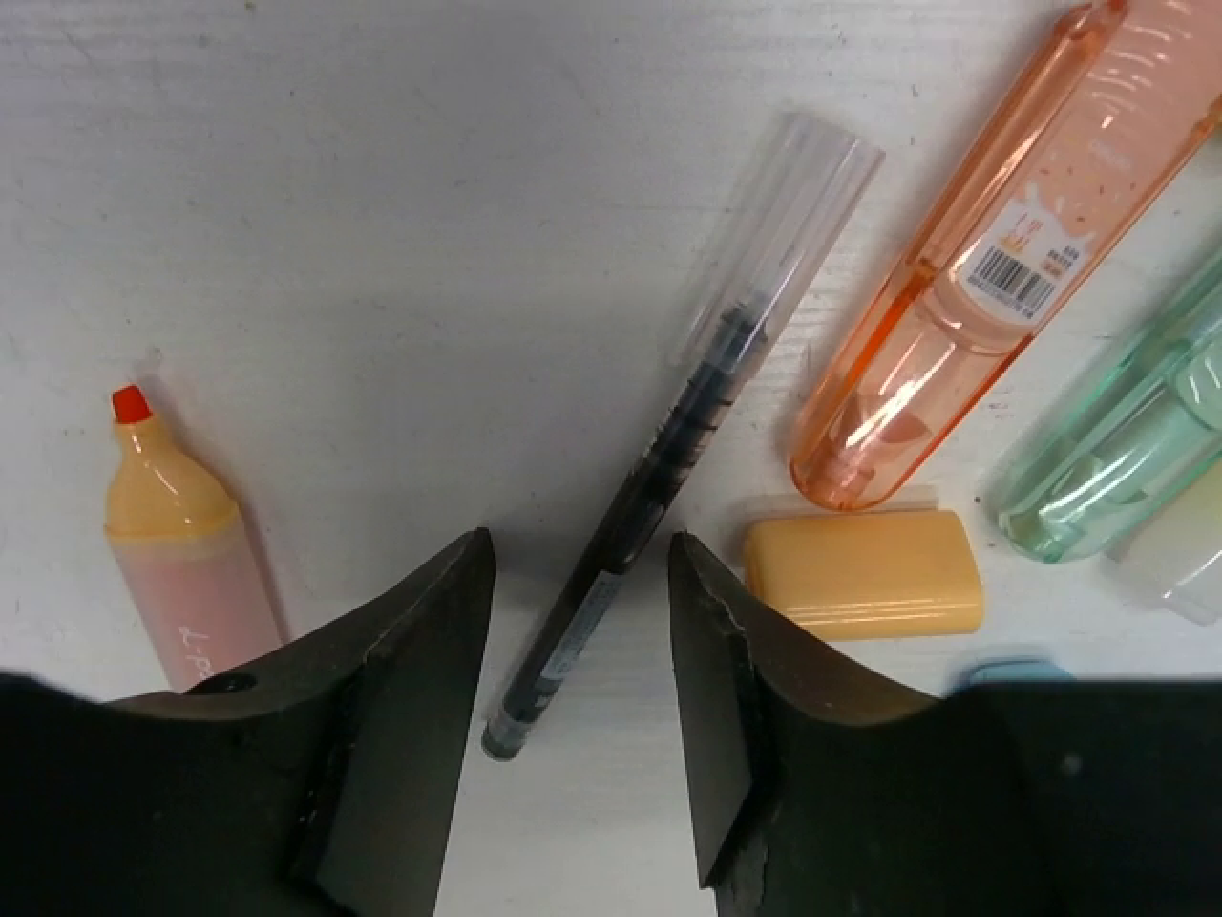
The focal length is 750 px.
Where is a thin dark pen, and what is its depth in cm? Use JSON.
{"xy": [650, 501], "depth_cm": 13.8}
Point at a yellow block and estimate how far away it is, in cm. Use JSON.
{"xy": [863, 572], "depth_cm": 13.3}
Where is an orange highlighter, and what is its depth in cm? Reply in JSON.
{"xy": [182, 564], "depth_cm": 13.6}
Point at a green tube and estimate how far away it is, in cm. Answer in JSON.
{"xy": [1127, 428], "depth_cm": 12.8}
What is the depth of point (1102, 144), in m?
0.104
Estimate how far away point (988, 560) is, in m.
0.153
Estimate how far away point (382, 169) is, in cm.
11.6
